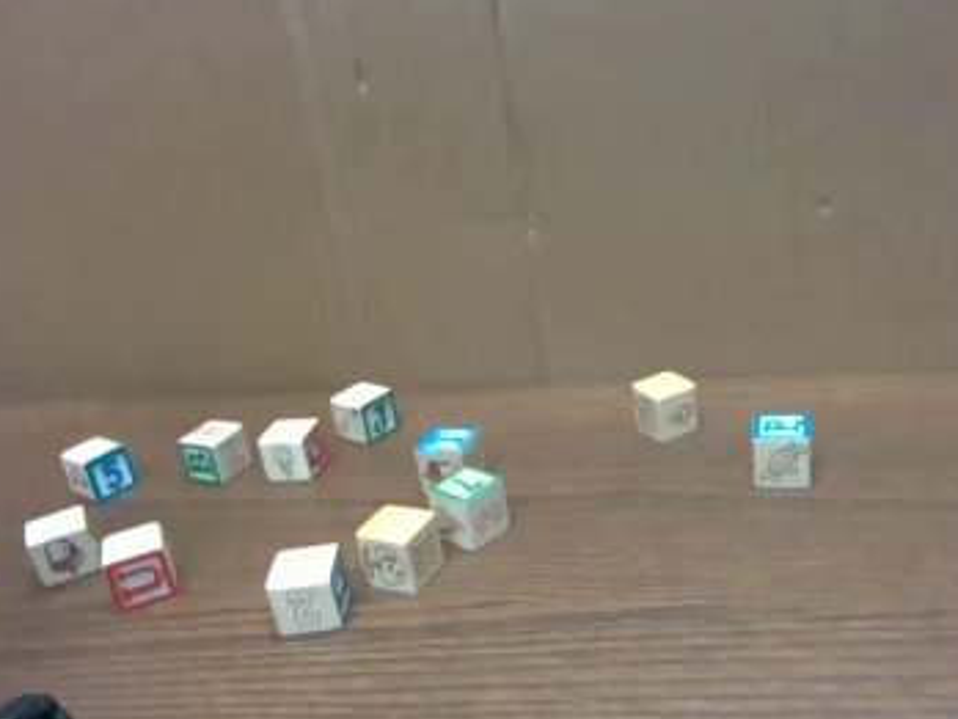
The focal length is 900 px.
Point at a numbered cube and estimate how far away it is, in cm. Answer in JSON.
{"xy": [309, 577], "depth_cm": 41.4}
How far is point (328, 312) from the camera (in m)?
0.682
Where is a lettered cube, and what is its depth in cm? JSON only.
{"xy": [400, 535], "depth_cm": 43.5}
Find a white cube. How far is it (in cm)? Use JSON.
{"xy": [59, 535], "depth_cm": 48.1}
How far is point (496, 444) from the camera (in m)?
0.577
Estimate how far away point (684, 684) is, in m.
0.360
